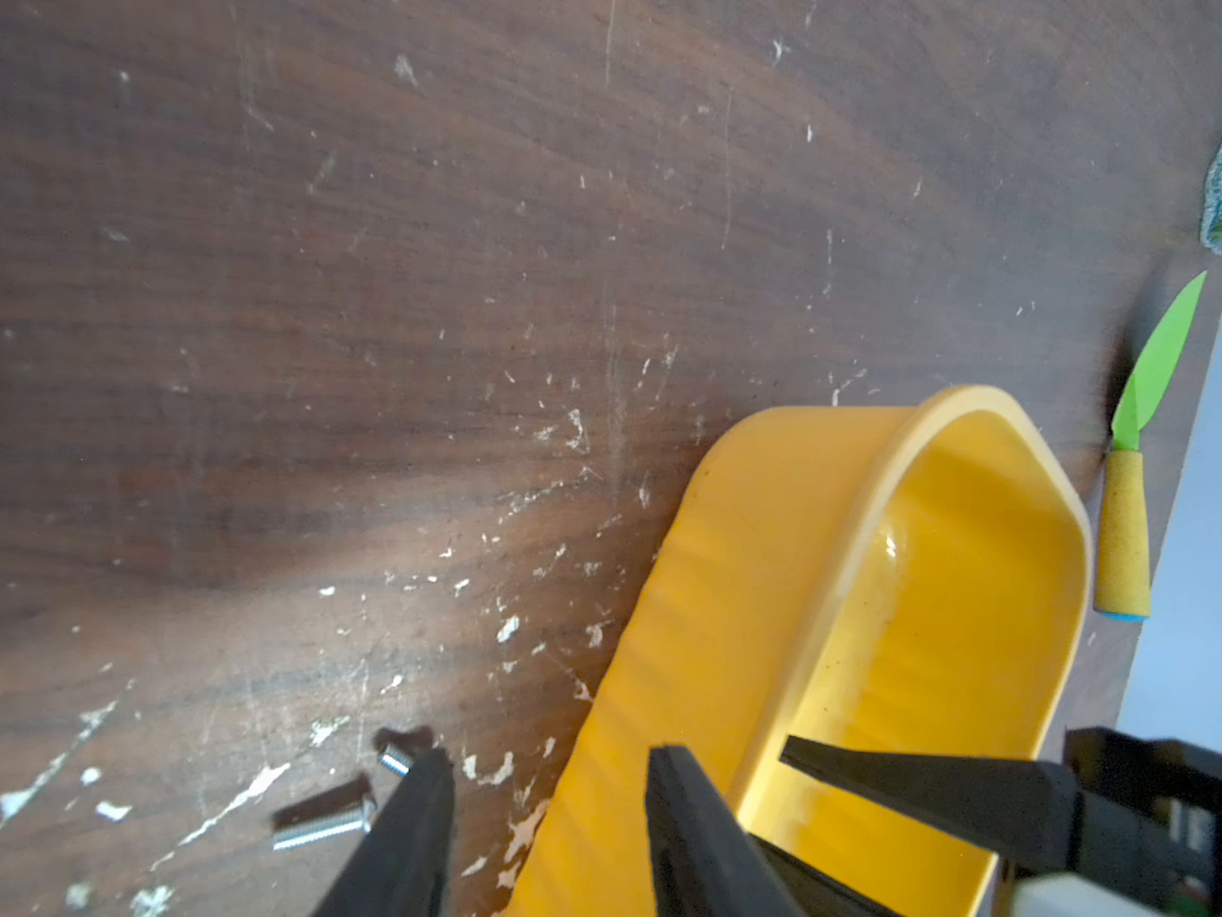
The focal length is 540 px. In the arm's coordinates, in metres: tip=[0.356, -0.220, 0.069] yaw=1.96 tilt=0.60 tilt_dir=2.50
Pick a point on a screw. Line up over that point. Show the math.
Screw: at (286, 840)
Spot straight below the gripper: (438, 642)
Error right in the picture ≈ -0.040 m
Error up in the picture ≈ -0.039 m
Picture right, in the arm's axes = (cos(yaw), sin(yaw)) = (cos(1.96), sin(1.96)) = (-0.379, 0.925)
Picture up, in the arm's axes = (-sin(yaw), cos(yaw)) = (-0.925, -0.379)
Move = error right × picture right + error up × picture up = -0.040 × (-0.379, 0.925) + (-0.039) × (-0.925, -0.379) = (0.051, -0.022) m
Target = tip + move = (0.356, -0.220) + (0.051, -0.022) = (0.407, -0.242) m
Distance to move = √(0.051² + (-0.022)²) = 0.056 m
Already lined up (within 0.02 m)? 0.056 ≥ 0.02, so no
